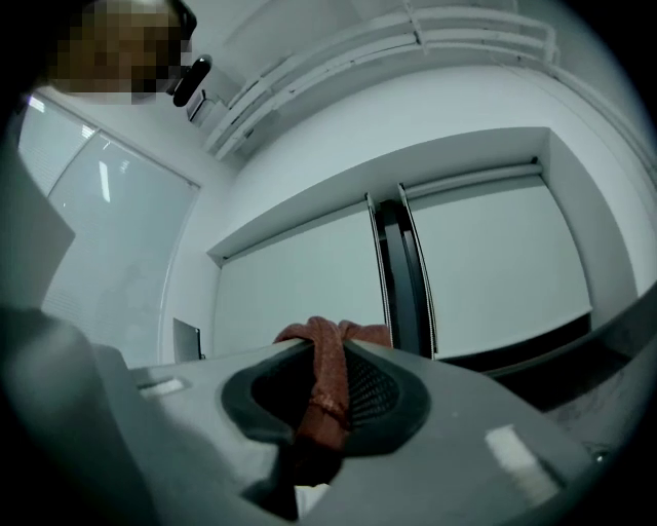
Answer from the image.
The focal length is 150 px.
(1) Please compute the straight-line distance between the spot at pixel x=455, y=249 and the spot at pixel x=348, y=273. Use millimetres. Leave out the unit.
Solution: 402
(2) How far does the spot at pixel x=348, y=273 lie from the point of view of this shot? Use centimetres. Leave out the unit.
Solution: 59.2
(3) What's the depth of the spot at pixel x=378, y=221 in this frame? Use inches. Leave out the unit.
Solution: 26.1
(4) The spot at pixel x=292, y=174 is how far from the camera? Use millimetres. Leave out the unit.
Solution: 766
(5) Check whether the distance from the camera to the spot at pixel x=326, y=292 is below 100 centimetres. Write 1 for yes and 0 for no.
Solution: 1
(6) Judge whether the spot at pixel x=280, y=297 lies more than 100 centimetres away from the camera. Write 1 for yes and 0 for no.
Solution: 0
